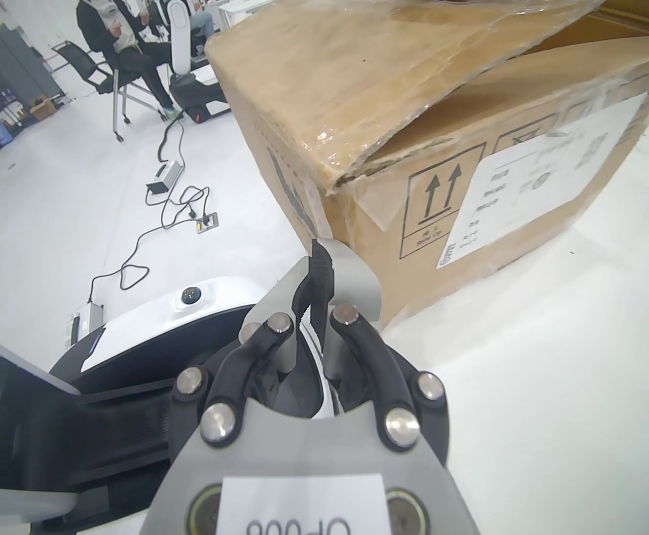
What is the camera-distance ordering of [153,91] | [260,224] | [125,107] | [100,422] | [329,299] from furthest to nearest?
[125,107] > [153,91] > [260,224] > [100,422] > [329,299]

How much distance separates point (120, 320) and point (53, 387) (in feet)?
0.710

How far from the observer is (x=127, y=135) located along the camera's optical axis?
7.581ft

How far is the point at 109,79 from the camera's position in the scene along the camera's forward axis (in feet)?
6.521

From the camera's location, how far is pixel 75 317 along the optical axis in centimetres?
103.1

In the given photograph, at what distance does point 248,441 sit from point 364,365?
36mm

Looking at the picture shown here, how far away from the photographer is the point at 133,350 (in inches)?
20.82

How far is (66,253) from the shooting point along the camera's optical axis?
1451 mm

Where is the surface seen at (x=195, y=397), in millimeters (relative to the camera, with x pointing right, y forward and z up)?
(-31, 64, -35)

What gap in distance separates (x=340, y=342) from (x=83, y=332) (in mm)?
1335

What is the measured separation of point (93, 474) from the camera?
39.1 cm

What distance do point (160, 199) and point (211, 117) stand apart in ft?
3.467

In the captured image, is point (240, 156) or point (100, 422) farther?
point (240, 156)

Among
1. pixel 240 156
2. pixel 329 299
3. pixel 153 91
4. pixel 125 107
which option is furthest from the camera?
pixel 125 107

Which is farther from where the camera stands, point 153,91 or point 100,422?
point 153,91

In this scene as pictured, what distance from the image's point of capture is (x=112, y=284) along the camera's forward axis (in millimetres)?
1207

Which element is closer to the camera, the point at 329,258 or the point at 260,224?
the point at 329,258

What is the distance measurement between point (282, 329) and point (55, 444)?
0.616 meters

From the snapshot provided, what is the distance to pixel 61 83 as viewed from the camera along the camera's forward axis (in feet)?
12.089

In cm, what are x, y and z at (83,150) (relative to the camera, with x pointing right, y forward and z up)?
(-234.7, 234.7, 118.5)

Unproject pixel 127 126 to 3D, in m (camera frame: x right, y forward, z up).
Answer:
(-1.948, 2.435, 1.461)

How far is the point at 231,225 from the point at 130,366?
33.05 inches

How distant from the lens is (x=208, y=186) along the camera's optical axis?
1.509 metres
